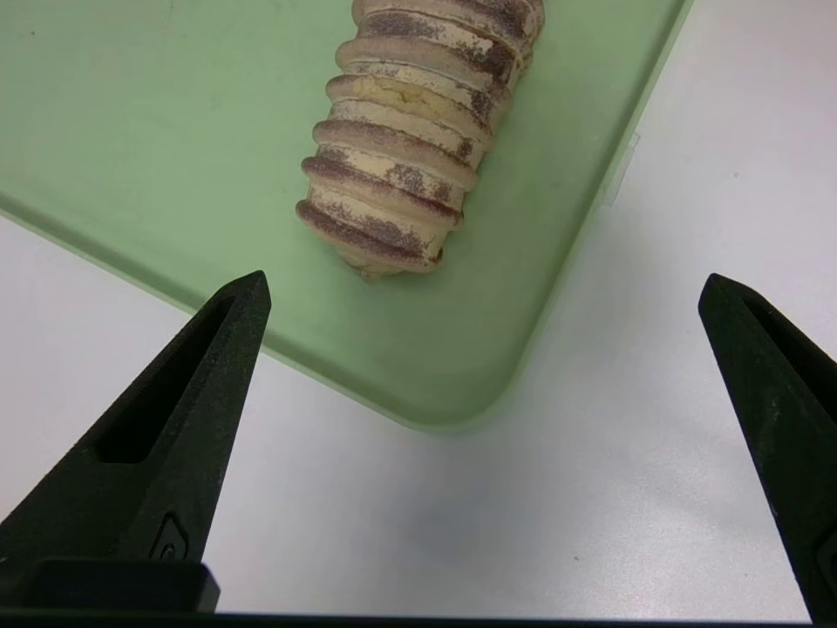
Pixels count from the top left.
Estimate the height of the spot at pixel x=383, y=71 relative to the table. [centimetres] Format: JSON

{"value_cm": 4.3}

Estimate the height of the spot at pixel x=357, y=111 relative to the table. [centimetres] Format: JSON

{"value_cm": 4.3}

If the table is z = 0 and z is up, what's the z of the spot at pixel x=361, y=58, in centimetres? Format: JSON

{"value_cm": 4.0}

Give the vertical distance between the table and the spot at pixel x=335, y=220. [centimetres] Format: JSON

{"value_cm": 3.6}

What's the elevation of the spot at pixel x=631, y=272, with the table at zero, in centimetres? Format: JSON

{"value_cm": 0.0}

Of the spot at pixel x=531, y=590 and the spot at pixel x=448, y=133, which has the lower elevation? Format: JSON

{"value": "spot at pixel x=531, y=590"}

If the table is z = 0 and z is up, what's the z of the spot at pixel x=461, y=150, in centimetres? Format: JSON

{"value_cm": 3.3}

